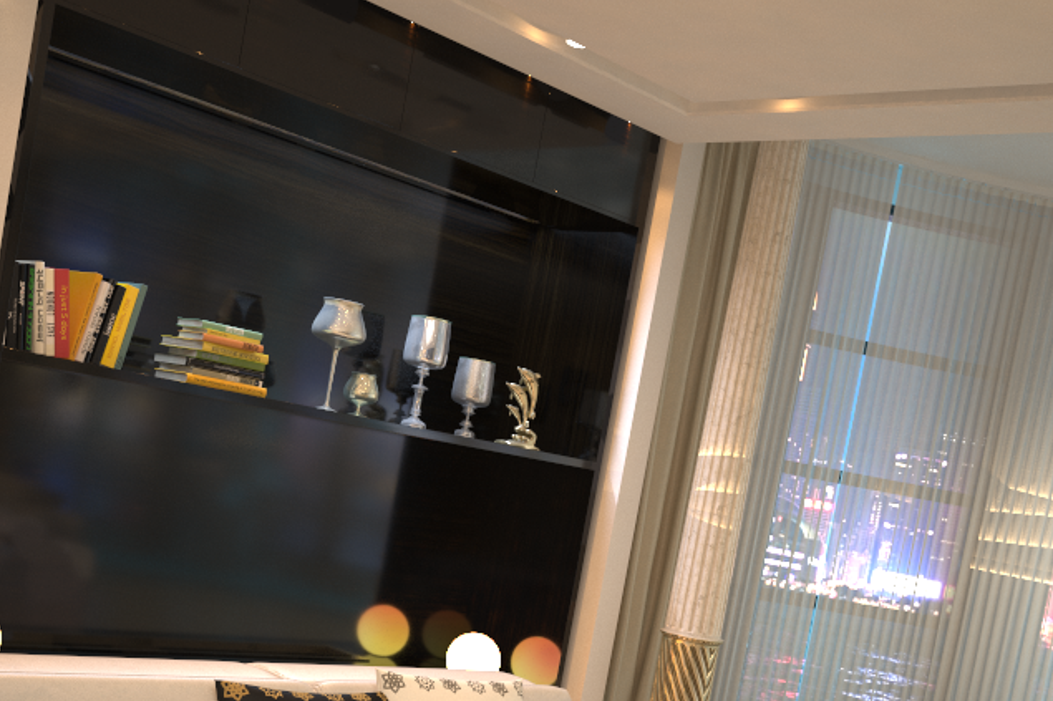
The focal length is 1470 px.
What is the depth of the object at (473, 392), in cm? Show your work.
Edges: (478, 358), (463, 437)
Real size ≈ 30.8 cm
Apparent size = √((478 - 463)² + (437 - 358)²) = 80 px
Depth = focal length × real size / apparent size = 1470 × 30.8 / 80 = 566.0 cm
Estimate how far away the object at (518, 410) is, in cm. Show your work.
Edges: (527, 368), (516, 445)
Real size ≈ 29.3 cm
Apparent size = √((527 - 516)² + (445 - 368)²) = 78 px
Depth = focal length × real size / apparent size = 1470 × 29.3 / 78 = 552.2 cm
